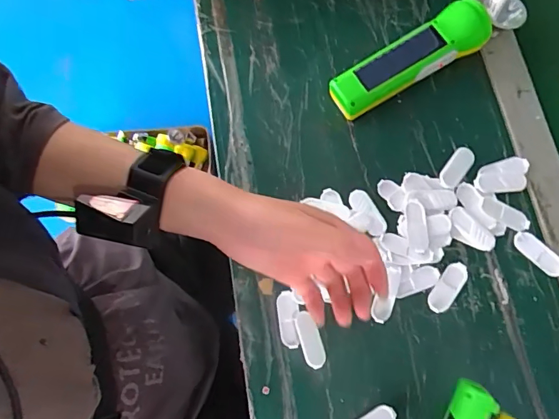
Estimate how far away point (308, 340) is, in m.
0.396
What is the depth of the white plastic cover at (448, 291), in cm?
40.6
